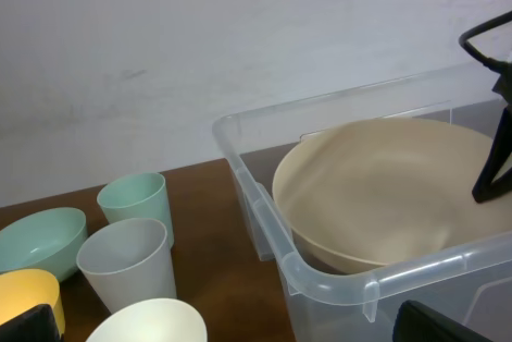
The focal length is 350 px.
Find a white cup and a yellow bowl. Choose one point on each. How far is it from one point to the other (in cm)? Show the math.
White cup: pixel (124, 255), depth ~ 33.2 cm
Yellow bowl: pixel (13, 292), depth ~ 34.0 cm
Difference across the image ~ 11.7 cm
Depth difference = 34.0 - 33.2 = 0.8 cm
Distance = sqrt(difference across the image**2 + depth difference**2) = sqrt(11.7**2 + 0.8**2) = 11.7 cm
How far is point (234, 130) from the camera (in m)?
0.38
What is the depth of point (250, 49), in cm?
56.3
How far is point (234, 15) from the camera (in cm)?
53.8
